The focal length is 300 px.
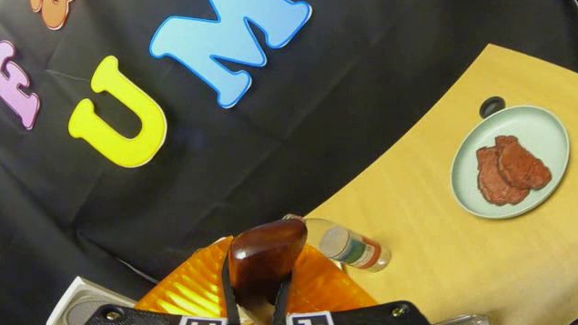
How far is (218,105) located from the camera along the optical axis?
71.8cm

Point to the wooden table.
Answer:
(577, 252)

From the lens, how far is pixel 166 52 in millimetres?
651

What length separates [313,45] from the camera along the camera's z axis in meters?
0.639

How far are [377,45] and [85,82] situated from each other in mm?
826

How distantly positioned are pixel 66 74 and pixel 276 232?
0.940 meters

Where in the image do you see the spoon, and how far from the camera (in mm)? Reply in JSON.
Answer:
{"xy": [263, 252], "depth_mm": 97}

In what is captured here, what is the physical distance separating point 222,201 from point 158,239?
31.7 cm

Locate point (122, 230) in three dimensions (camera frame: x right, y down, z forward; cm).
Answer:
(-57.1, 30.1, 90.3)

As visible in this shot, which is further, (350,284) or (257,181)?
(257,181)

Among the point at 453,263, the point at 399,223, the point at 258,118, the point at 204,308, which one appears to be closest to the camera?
the point at 204,308

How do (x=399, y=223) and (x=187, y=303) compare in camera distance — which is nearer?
(x=187, y=303)

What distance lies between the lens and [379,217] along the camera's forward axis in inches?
22.63

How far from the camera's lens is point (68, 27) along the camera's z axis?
609 millimetres

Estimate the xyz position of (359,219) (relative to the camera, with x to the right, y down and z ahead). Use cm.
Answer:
(15.3, 14.4, 61.5)

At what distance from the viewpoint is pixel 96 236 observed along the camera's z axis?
883 mm

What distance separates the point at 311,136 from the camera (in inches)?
29.53

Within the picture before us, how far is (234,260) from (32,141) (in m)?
1.096

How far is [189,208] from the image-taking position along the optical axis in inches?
34.16
